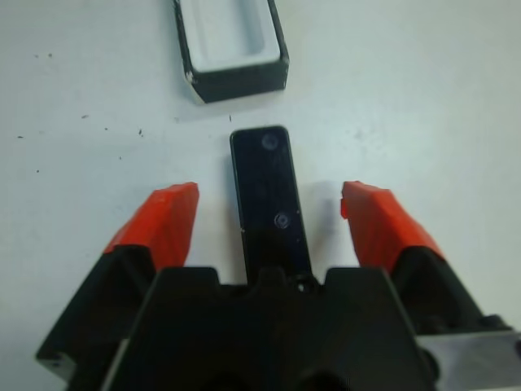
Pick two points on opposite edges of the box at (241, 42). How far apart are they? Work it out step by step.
Real size ≈ 4.9 cm
Opposite edges: (180, 53), (283, 36)
Size in pixels = √((283 − 180)² + (53 − 36)²) = 104 px
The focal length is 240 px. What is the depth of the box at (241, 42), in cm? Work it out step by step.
Distance from the camera = focal length × real size ÷ size in pixels = 240 × 4.9 ÷ 104 = 11.3 cm
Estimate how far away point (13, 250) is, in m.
0.116
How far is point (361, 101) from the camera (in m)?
0.135
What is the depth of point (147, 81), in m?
0.133
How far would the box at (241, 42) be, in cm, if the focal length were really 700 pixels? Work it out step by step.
Distance from the camera = focal length × real size ÷ size in pixels = 700 × 4.9 ÷ 104 = 33.0 cm
